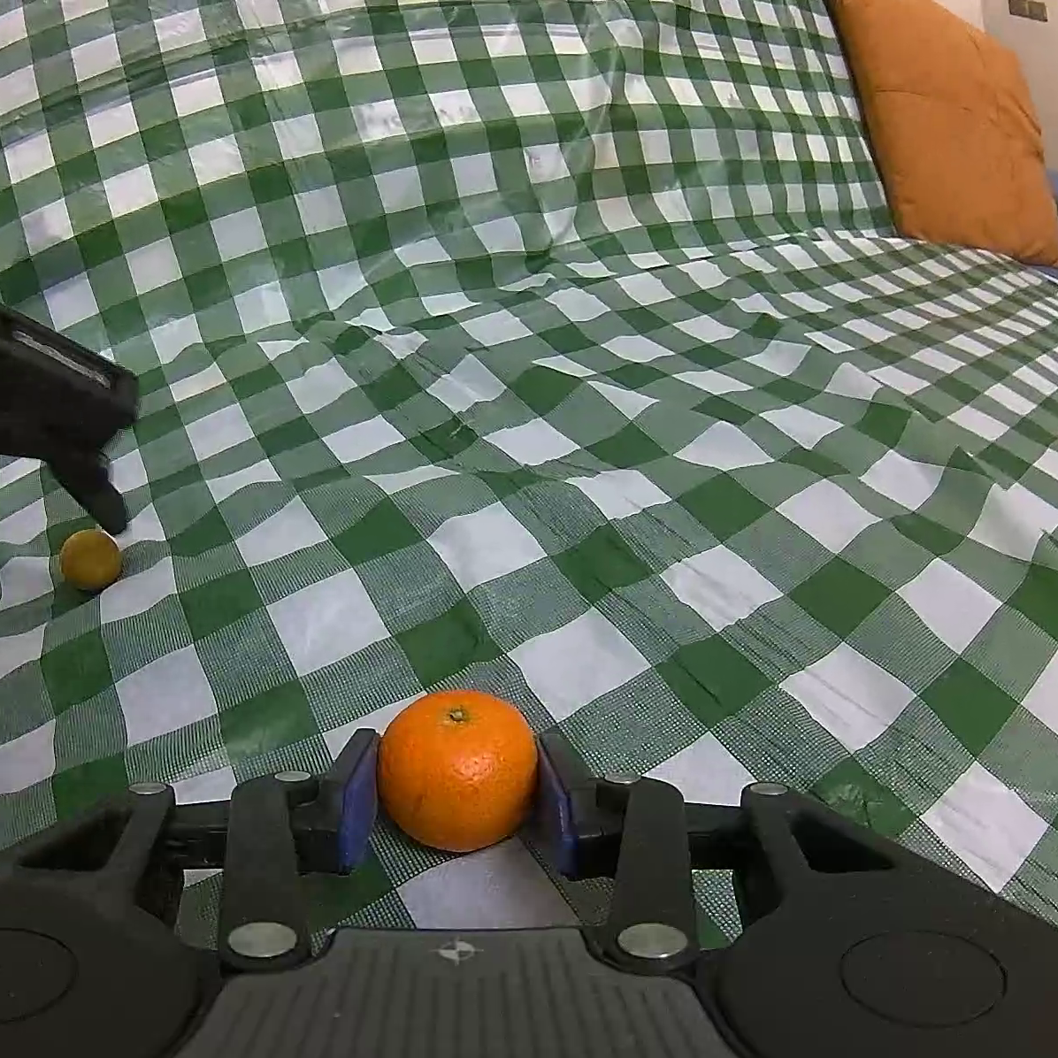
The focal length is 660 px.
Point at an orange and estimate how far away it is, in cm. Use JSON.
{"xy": [456, 768], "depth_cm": 12.0}
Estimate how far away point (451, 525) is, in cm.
23.8
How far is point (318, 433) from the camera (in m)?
0.314
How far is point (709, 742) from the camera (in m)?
0.161
